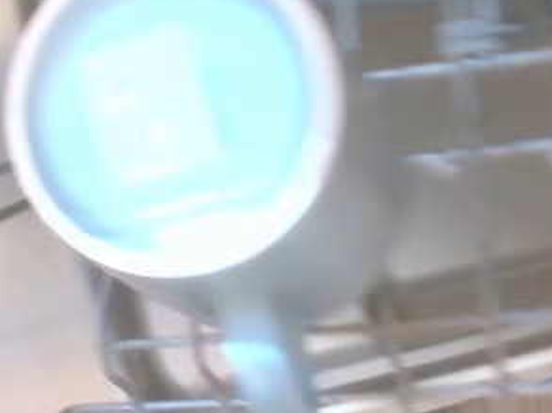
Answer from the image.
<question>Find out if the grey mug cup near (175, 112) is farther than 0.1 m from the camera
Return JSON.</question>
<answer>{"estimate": true}</answer>
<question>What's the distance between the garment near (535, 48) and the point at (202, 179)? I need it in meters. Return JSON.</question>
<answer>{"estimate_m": null}</answer>
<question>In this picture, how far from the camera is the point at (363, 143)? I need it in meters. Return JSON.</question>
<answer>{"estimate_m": 0.273}</answer>
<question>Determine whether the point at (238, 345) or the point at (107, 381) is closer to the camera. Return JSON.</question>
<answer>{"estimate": "point at (238, 345)"}</answer>
